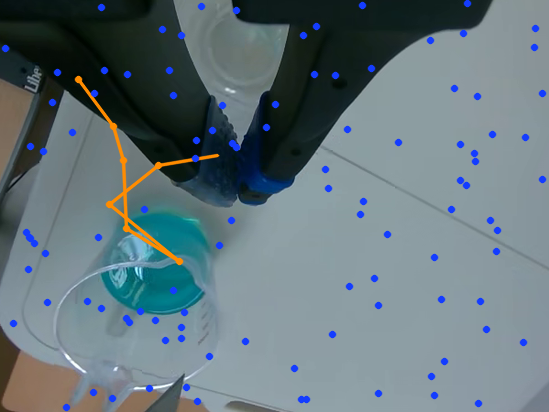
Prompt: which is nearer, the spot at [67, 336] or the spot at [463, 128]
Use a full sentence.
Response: Between the spot at [67, 336] and the spot at [463, 128], the one more in the foreground is the spot at [67, 336].

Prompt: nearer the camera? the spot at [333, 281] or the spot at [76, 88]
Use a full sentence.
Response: Between the spot at [333, 281] and the spot at [76, 88], the one closer to the camera is the spot at [76, 88].

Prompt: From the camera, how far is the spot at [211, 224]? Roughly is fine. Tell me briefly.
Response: The depth of the spot at [211, 224] is 27cm.

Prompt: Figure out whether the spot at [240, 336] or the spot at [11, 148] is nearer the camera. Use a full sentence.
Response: Of the spot at [11, 148] and the spot at [240, 336], nearest the camera position is the spot at [240, 336].

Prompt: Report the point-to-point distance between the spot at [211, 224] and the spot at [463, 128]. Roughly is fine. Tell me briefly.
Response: Straight-line distance, the spot at [211, 224] to the spot at [463, 128]: 20cm.

